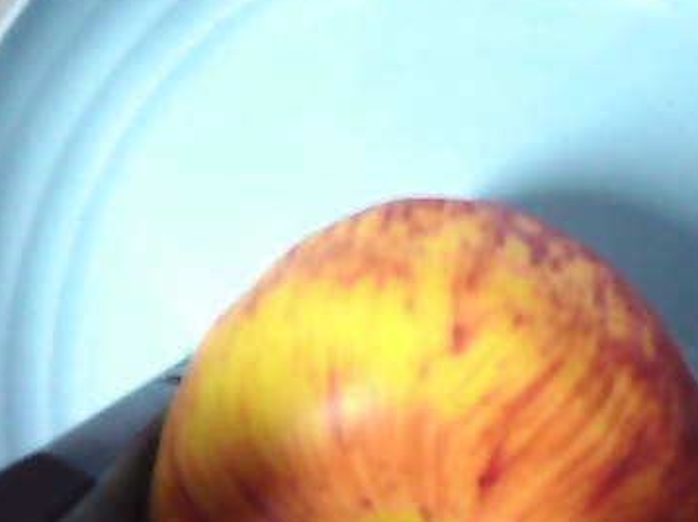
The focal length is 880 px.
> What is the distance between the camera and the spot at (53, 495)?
9.2 centimeters
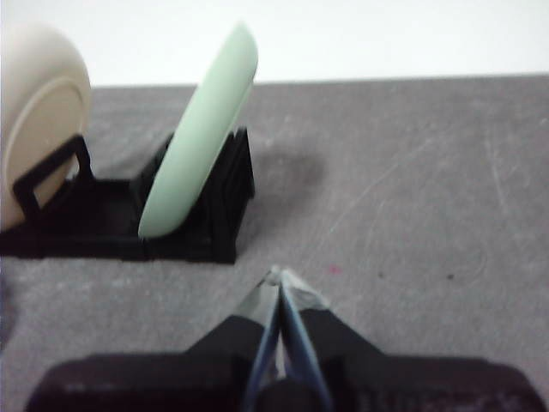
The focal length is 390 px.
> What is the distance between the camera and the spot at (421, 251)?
32.8 centimeters
